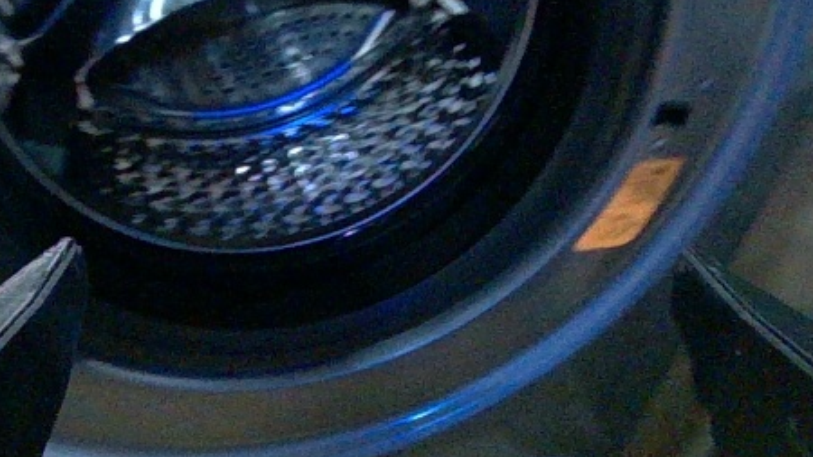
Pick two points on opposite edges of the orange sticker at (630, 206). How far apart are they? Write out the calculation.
Physical size ≈ 6.3 cm
Endpoints: (599, 249), (670, 155)
Size in the image = √((670 − 599)² + (249 − 155)²) = 118 px
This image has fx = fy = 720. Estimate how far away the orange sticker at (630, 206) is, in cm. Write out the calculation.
Distance = focal length × physical size / size in the image = 720 × 6.3 / 118 = 38.4 cm
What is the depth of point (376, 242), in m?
0.47
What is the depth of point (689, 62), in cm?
33.0
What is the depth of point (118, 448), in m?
0.41
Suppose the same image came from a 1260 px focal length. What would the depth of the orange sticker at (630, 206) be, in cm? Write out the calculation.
Distance = focal length × physical size / size in the image = 1260 × 6.3 / 118 = 67.3 cm
